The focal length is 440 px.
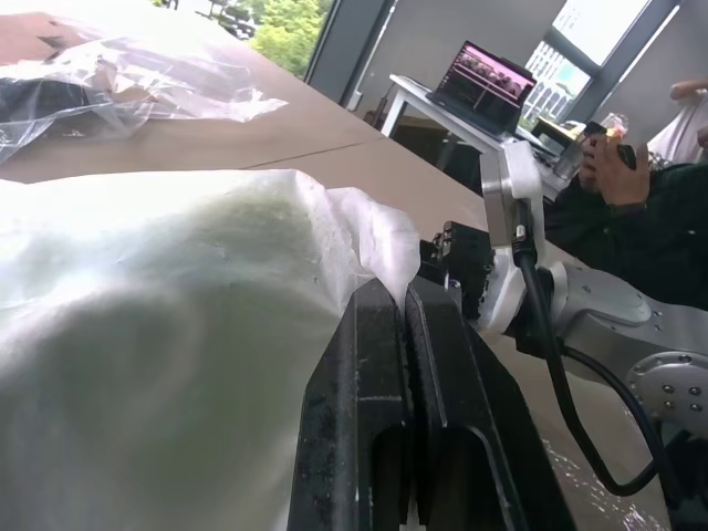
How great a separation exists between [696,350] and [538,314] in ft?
0.298

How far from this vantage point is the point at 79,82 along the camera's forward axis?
0.895ft

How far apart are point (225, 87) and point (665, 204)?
2.772 ft

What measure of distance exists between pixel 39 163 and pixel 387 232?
0.243m

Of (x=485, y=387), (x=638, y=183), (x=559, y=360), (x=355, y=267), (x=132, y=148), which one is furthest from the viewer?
(x=638, y=183)

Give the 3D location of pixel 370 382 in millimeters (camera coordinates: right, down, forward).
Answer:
(2, 16, 62)

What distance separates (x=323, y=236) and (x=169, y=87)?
320 mm

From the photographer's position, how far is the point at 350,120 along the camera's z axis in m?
0.629

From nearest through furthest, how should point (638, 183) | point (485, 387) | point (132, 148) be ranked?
point (485, 387) → point (132, 148) → point (638, 183)

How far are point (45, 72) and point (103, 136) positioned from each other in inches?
1.96

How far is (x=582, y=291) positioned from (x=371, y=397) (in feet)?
0.667

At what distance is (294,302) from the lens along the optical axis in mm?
111

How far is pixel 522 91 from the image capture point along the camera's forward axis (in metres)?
1.362

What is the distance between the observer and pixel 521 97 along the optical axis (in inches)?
53.78

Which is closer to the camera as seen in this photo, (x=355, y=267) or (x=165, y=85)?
(x=355, y=267)

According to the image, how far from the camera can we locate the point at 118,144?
301 mm

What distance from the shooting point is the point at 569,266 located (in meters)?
0.238

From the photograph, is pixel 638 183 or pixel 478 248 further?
pixel 638 183

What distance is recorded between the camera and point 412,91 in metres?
1.388

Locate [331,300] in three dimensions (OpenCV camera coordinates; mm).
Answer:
(-6, 8, 109)

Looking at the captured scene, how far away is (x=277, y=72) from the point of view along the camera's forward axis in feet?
2.083

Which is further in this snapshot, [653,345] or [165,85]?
[165,85]

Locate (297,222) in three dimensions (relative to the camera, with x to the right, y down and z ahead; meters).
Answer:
(-0.015, -0.012, 0.115)
